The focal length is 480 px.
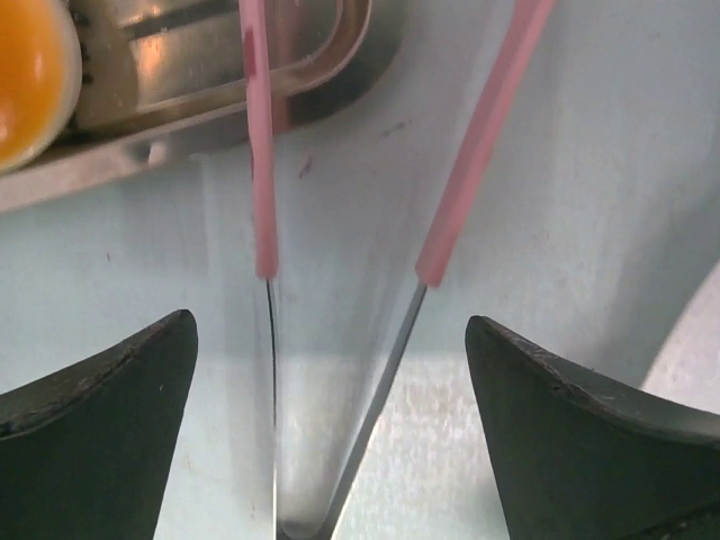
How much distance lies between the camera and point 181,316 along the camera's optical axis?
0.144 meters

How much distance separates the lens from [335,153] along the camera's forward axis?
15.7cm

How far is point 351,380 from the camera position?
17.0cm

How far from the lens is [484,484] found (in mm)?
179

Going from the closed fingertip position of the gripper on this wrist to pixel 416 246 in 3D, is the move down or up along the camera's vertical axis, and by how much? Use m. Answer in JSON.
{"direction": "up", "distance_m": 0.026}

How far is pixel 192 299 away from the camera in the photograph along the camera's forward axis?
16.4 cm

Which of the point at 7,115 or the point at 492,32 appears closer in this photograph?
the point at 7,115

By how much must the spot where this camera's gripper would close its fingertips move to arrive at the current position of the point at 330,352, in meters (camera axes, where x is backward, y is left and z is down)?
(-0.019, 0.000, 0.011)

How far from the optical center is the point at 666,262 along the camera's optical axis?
165 mm

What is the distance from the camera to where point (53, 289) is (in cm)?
16.2

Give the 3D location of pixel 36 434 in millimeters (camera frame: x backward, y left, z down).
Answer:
(-70, 49, 25)

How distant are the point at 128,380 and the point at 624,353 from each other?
157 mm

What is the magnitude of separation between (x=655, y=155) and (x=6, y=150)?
0.196 m

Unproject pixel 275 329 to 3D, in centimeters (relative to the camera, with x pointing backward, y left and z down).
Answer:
(-16.6, 3.0, 2.0)

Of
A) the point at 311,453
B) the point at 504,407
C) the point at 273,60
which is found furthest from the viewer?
the point at 311,453

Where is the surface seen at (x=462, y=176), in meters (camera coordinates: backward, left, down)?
(-0.159, -0.033, -0.030)

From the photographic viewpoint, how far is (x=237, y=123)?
14.3cm

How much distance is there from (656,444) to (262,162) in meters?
0.127

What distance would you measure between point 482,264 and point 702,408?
9.1cm

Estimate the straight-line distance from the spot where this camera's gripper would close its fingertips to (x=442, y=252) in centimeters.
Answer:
4.7

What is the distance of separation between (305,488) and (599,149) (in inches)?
6.11

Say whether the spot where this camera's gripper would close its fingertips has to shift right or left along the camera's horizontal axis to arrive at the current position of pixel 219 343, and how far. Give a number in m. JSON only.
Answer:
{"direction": "left", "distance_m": 0.039}

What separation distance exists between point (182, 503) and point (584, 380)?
0.500ft

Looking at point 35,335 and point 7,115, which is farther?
point 35,335

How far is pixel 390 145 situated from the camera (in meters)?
0.157

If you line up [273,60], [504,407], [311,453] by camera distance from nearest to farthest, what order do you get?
[504,407] < [273,60] < [311,453]
